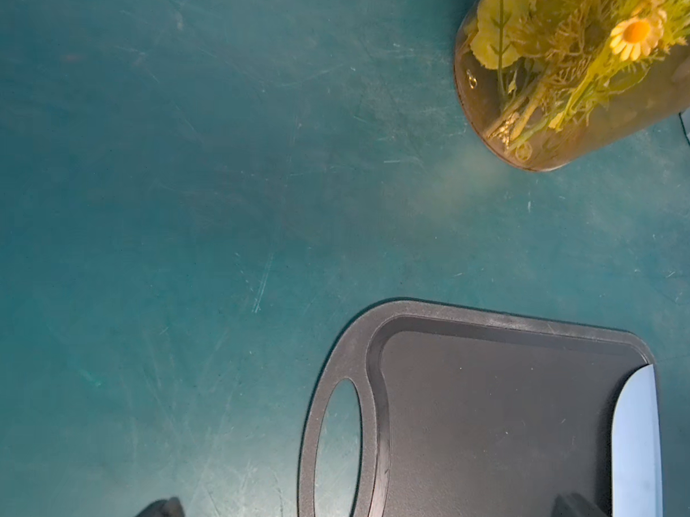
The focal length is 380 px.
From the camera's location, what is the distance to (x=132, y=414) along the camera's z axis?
0.21 m

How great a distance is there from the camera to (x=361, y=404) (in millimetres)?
244

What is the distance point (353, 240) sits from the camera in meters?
0.26

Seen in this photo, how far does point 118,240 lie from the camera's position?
0.728ft

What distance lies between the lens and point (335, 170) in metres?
0.26

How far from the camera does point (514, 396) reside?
277 millimetres

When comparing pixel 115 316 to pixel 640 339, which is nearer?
pixel 115 316

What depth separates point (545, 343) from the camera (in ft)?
0.95

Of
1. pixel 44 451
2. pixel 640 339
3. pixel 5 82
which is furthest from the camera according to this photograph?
pixel 640 339

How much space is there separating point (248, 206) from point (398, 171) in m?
0.11

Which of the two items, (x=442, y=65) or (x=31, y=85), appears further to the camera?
(x=442, y=65)

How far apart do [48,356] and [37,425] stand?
3.3cm

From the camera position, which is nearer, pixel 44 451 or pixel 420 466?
pixel 44 451

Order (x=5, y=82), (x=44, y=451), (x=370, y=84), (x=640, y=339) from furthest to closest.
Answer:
(x=640, y=339)
(x=370, y=84)
(x=5, y=82)
(x=44, y=451)

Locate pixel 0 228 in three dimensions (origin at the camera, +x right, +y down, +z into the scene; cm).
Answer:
(-17.6, -1.4, 20.9)

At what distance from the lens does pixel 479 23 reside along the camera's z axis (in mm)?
274

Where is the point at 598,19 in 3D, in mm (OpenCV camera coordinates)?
(134, -118, 200)

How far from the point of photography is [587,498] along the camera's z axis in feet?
0.93

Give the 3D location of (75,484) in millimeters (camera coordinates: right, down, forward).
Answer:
(-138, 109, 199)

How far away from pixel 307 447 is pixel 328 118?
7.93 inches

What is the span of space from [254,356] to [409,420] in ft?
0.37

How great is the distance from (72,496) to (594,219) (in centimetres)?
40.7

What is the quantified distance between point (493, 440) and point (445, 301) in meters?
0.10
